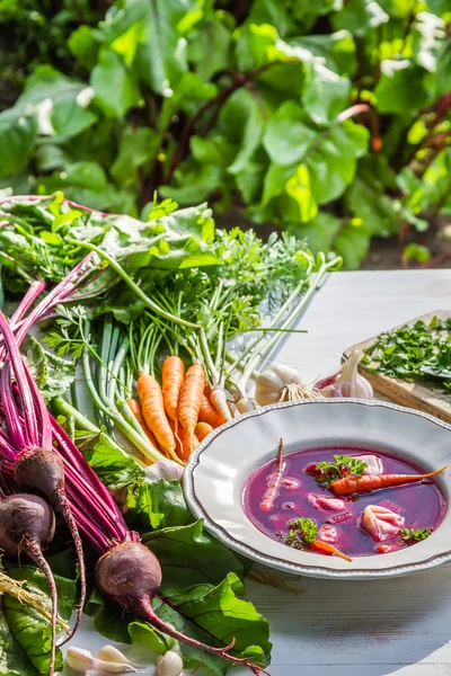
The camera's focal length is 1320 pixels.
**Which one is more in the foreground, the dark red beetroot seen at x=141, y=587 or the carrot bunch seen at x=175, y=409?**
The dark red beetroot.

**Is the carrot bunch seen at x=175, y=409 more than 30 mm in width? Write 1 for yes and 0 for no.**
1

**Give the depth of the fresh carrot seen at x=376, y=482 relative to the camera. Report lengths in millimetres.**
993 mm.

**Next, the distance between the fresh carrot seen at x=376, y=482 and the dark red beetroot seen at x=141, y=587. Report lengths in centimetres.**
20.5 cm.

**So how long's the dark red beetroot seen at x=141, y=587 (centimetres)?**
13.6 cm.

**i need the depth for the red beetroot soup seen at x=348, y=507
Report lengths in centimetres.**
97.5 cm.

